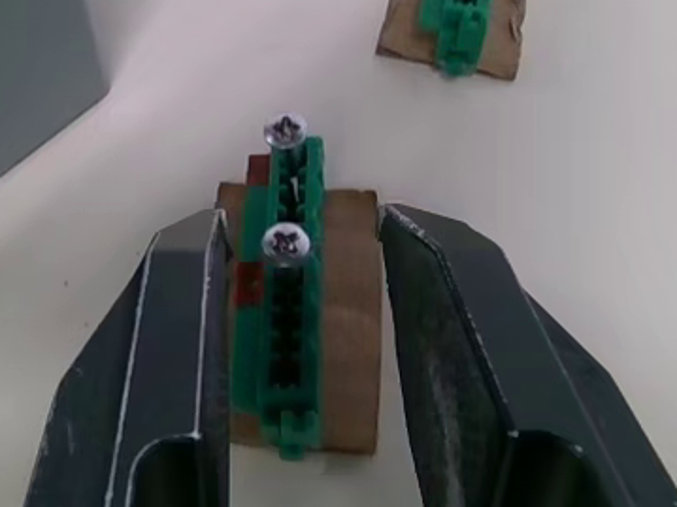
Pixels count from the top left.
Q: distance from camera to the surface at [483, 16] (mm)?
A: The depth is 133 millimeters.
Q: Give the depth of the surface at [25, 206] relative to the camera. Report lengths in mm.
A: Depth: 124 millimeters.
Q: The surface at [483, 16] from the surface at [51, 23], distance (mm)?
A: Roughly 75 millimeters in a straight line.
